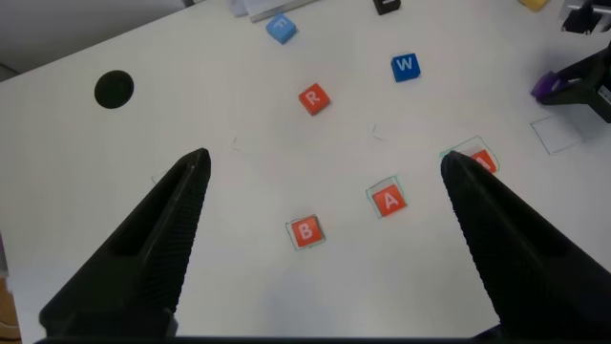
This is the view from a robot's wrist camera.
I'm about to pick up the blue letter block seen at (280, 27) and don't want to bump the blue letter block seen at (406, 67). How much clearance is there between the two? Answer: 14 centimetres
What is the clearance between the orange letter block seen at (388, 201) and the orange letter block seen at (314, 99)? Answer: 13 centimetres
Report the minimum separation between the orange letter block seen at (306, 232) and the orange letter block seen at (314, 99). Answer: 13 centimetres
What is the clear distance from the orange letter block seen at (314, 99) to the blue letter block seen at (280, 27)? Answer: 8 centimetres
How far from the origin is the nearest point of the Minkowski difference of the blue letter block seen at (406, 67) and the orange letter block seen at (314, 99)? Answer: 9 centimetres
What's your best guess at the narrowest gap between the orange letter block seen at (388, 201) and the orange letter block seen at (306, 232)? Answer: 7 centimetres
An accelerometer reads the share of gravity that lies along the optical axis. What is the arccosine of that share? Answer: 11°
